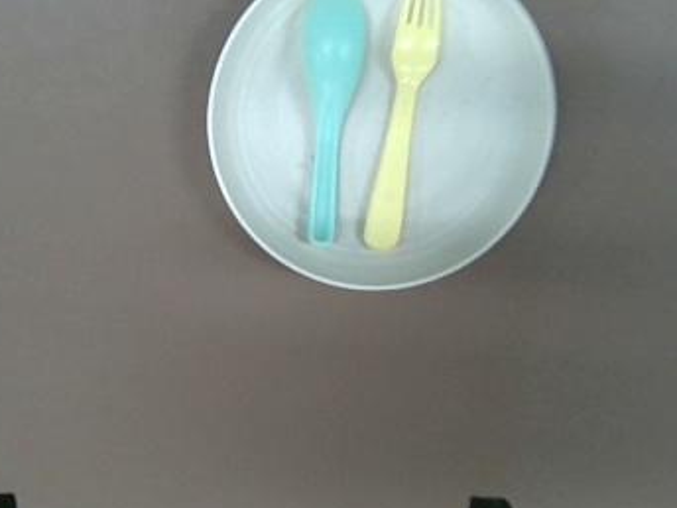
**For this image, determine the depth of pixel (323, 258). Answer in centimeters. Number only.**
47.0

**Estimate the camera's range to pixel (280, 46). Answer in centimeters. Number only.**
42.8

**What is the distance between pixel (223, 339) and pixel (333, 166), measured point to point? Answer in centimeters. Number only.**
13.1

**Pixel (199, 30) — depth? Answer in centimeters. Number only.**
42.4

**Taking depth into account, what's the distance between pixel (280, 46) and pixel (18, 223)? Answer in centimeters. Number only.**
18.7

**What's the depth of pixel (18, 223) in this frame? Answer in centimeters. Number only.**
44.5

